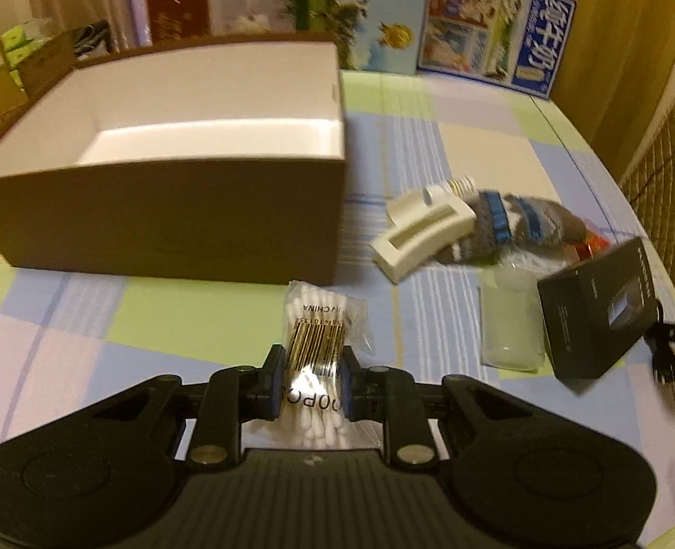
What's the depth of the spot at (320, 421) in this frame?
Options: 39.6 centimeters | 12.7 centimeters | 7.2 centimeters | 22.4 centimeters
12.7 centimeters

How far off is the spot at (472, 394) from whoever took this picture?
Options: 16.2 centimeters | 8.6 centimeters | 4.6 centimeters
8.6 centimeters

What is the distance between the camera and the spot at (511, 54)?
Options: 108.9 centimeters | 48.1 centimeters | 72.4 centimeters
48.1 centimeters

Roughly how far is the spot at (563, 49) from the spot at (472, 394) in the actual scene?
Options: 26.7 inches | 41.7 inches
26.7 inches

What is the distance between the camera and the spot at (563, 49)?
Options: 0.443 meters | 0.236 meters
0.443 meters

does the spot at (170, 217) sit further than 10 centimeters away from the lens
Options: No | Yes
Yes

